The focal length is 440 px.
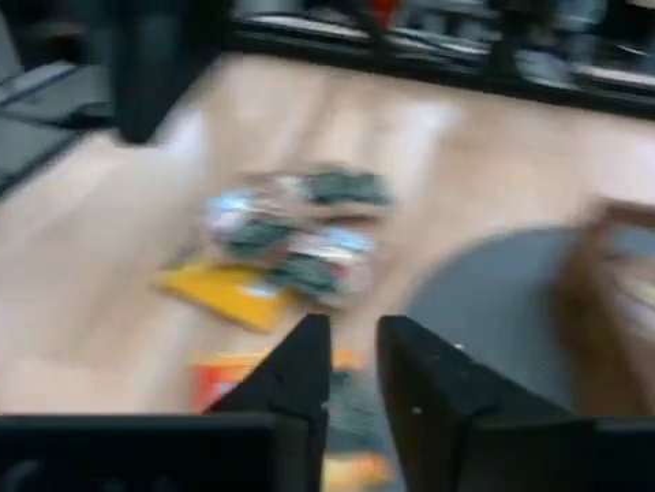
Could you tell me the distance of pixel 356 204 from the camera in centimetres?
30.9

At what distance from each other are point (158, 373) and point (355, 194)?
178mm

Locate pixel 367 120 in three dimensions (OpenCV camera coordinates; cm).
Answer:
(3.9, -12.2, 43.4)

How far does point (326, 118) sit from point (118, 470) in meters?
0.420

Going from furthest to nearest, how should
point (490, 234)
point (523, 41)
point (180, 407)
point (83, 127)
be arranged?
1. point (523, 41)
2. point (83, 127)
3. point (490, 234)
4. point (180, 407)

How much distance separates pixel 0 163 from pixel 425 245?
1.024ft

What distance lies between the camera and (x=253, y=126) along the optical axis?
1.315ft

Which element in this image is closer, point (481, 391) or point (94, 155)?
point (481, 391)

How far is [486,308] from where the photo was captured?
10.17 inches

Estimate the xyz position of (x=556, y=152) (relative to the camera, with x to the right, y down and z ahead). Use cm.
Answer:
(21.7, -8.9, 42.7)

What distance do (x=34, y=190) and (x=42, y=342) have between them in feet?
0.448

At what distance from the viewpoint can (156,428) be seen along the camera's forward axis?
3.4cm

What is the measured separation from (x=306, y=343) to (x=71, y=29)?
19.8cm

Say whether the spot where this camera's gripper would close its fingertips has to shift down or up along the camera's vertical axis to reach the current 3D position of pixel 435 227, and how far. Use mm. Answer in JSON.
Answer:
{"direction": "up", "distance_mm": 32}

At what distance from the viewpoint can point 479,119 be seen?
46.6cm

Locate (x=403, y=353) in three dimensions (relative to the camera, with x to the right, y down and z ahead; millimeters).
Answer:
(14, 20, 83)

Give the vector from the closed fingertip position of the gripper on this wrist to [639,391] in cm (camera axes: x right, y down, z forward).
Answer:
(11.6, 3.8, 6.7)

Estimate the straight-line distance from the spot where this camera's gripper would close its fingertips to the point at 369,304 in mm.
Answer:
144

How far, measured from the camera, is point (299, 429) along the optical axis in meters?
0.048

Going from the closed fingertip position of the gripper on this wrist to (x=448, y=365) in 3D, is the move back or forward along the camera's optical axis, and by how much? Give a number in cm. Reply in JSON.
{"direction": "back", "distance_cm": 3.4}

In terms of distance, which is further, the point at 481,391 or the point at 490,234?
the point at 490,234

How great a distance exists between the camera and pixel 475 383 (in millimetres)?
68

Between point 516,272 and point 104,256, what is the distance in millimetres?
254

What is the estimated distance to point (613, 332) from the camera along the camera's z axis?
0.199 meters

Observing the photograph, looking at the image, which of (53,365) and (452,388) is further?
(53,365)

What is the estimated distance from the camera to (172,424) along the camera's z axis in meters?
0.034

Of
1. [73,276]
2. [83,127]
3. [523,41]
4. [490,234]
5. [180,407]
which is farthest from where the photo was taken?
[523,41]
